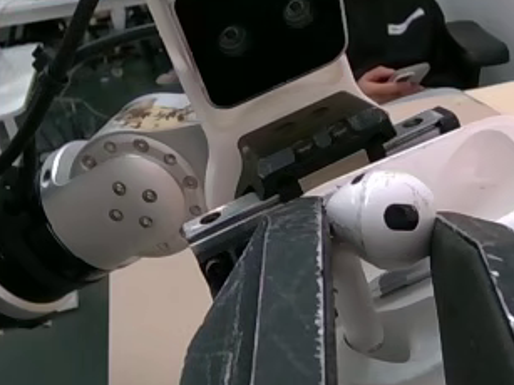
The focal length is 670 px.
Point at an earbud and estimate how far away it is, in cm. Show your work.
Pixel: (382, 213)
Endpoints: (380, 171), (380, 266)
Size in pixels = 266 - 171 = 95 px
True size ≈ 1.4 cm
Depth = focal length · true size / size in pixels = 670 · 1.4 / 95 = 9.9 cm
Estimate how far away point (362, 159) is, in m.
0.165
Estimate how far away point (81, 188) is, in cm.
25.6
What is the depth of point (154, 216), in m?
0.258
